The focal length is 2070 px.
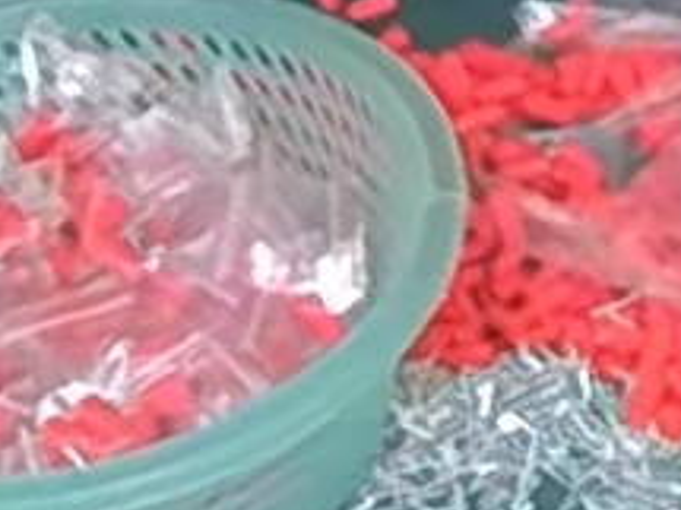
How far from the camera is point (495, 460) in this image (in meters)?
0.749

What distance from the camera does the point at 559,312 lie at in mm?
818

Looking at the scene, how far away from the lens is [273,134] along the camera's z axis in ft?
2.649

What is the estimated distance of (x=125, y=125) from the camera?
0.823 m

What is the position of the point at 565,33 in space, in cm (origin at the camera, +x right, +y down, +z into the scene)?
(10.4, -10.2, 95.5)

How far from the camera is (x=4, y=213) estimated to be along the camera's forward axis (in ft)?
2.549

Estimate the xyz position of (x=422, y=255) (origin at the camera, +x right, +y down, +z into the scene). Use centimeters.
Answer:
(2.7, 0.0, 67.0)

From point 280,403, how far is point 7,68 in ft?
0.863

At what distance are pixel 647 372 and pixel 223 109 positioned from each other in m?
0.193

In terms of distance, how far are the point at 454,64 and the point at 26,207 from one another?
22.7cm

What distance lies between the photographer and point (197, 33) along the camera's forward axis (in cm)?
81.6

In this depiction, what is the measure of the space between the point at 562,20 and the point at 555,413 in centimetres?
26.1

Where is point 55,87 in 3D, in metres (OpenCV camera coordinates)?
(-0.111, -0.065, 0.825)

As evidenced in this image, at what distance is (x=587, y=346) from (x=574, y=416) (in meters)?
0.042

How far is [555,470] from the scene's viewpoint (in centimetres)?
74.6

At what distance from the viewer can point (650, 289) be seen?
792 millimetres

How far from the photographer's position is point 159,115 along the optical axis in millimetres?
821
